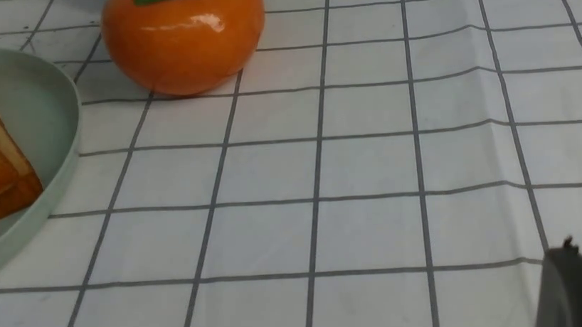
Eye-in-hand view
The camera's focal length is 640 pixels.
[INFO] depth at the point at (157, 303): 10.5 in
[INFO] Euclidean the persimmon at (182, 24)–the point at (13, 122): 4.4 in
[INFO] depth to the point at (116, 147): 13.2 in
